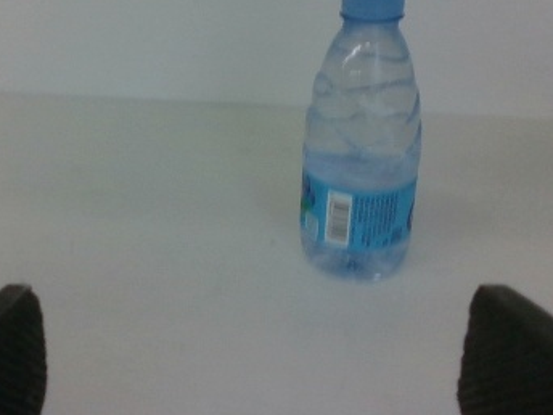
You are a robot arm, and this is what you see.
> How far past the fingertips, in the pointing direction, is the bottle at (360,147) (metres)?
about 0.260 metres
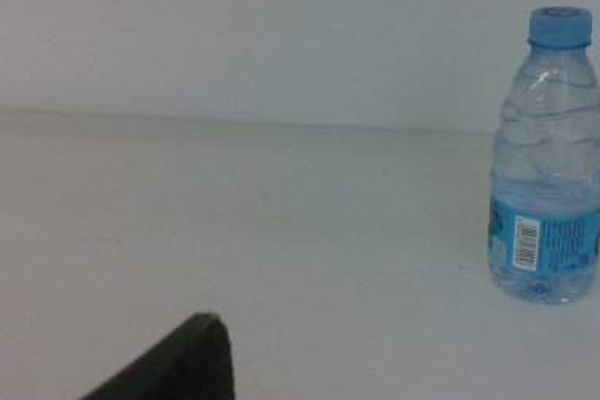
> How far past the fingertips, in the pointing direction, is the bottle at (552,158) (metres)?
about 0.261 metres
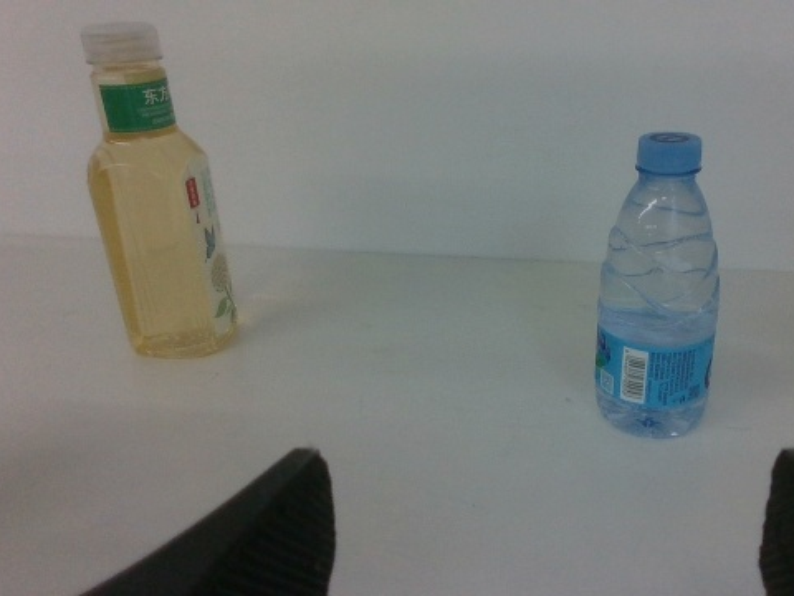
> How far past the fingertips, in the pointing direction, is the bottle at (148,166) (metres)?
about 0.344 metres
